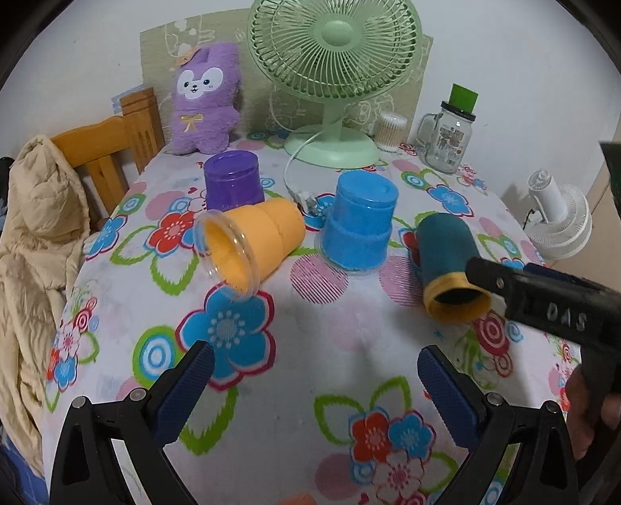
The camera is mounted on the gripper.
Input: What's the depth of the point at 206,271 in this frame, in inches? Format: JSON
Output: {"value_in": 8.8}
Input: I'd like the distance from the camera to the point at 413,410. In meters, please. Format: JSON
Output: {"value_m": 0.146}
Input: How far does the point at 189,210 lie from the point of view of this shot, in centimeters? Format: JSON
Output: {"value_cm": 28.3}
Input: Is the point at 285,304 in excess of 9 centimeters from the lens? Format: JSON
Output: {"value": true}
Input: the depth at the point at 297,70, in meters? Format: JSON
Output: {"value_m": 0.243}
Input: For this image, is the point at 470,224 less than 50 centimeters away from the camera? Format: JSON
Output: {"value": true}
